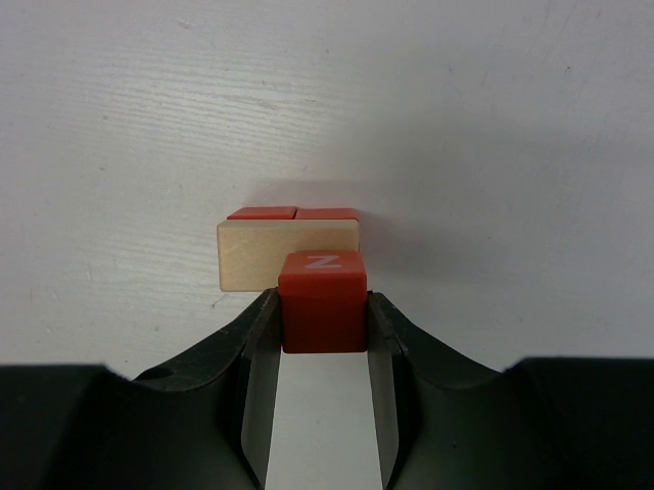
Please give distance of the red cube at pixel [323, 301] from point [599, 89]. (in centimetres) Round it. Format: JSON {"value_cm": 17}
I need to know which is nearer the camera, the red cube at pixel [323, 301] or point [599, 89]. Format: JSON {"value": "red cube at pixel [323, 301]"}
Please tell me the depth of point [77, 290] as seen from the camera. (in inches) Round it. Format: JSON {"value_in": 9}
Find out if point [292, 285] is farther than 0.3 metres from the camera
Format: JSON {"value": false}
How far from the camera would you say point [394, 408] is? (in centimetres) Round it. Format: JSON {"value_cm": 8}
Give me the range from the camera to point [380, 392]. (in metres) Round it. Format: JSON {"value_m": 0.10}
